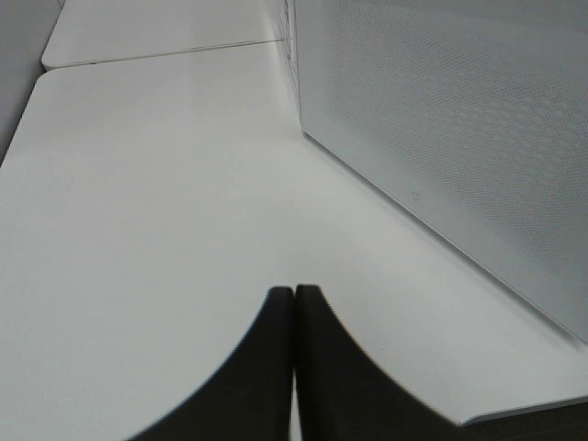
Input: Is the spot at (181, 163) nearer to the camera than the spot at (246, 97), or the other way round? Format: JSON
Output: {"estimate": "spot at (181, 163)"}
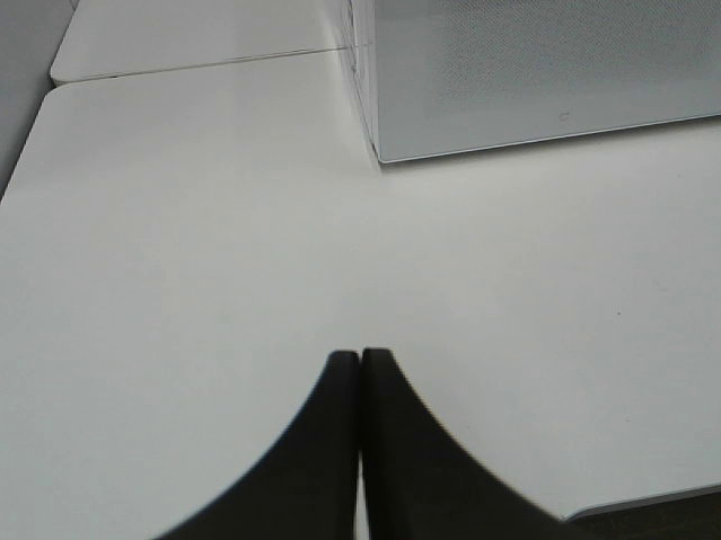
Input: Is the spot at (179, 365) nearer to the camera than the spot at (316, 132), or the other way round? Format: JSON
Output: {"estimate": "spot at (179, 365)"}
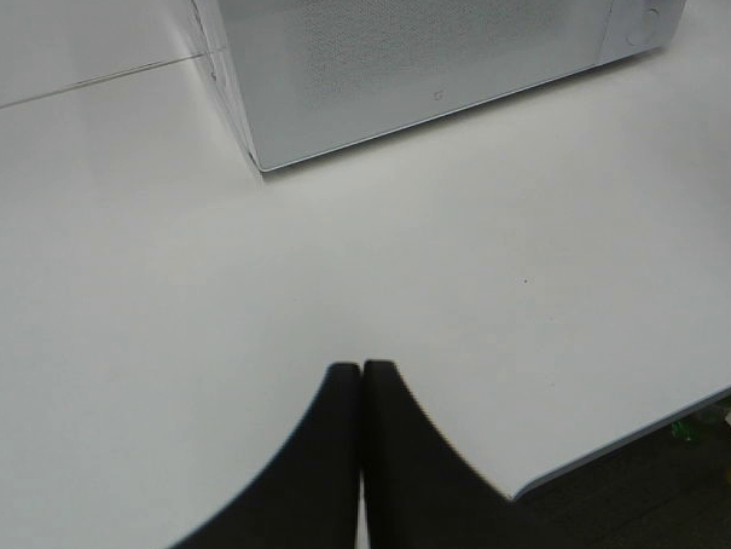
Input: Is the spot at (649, 175) nearer to the camera than the spot at (196, 56), or the other way round? Format: JSON
Output: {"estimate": "spot at (649, 175)"}
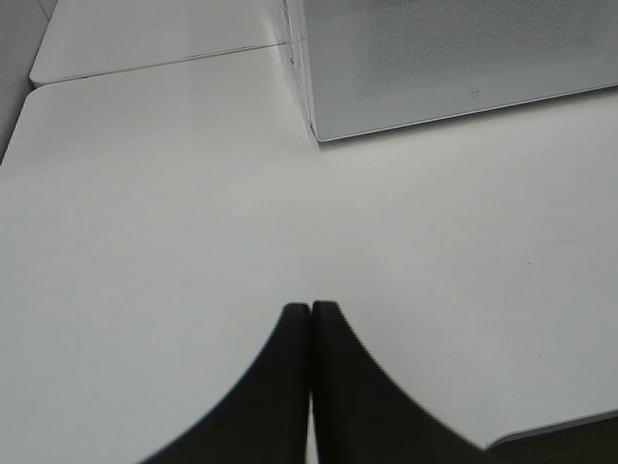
Input: Is the spot at (207, 152) nearer to the camera than the spot at (496, 290), or the other way round? Format: JSON
Output: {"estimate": "spot at (496, 290)"}
